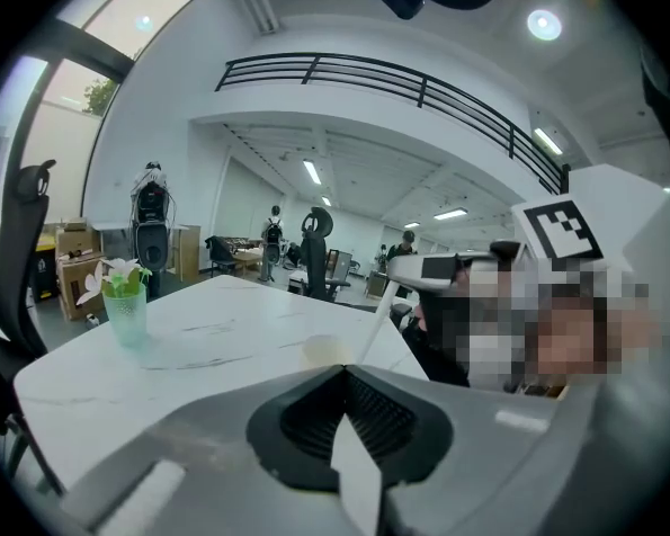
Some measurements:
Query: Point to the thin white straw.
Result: (380, 315)
